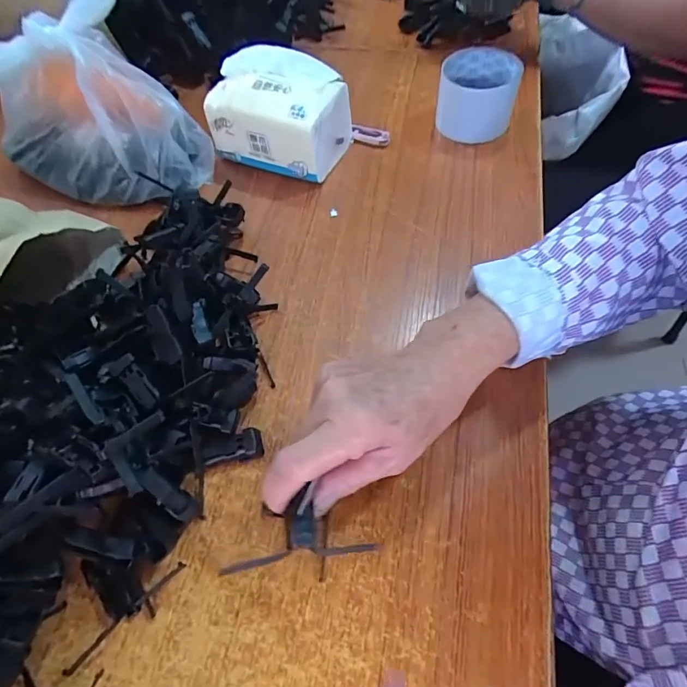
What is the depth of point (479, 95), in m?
0.46
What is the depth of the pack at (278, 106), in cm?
48.1
